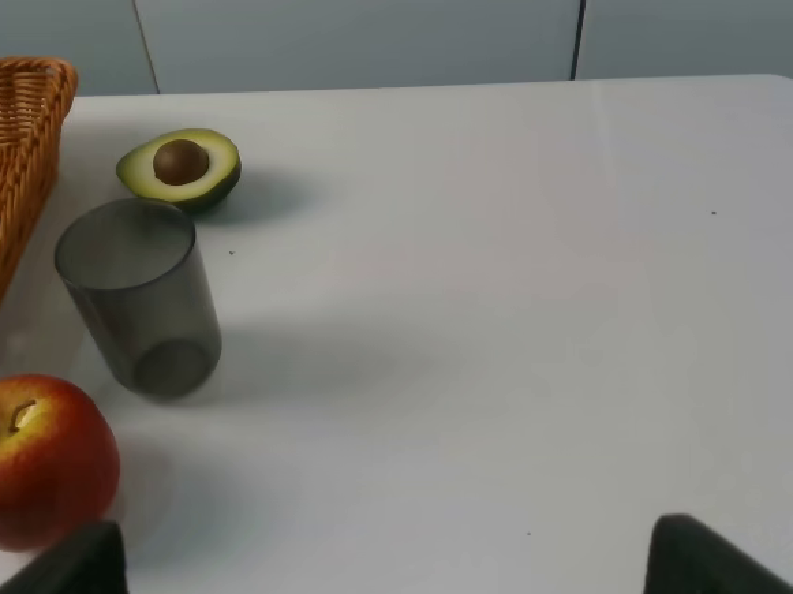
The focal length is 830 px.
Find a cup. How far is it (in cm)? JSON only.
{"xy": [130, 266], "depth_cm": 41.5}
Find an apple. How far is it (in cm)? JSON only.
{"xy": [23, 454], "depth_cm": 36.2}
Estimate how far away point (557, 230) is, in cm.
55.1
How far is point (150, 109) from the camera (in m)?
0.67
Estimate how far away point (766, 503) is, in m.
0.41
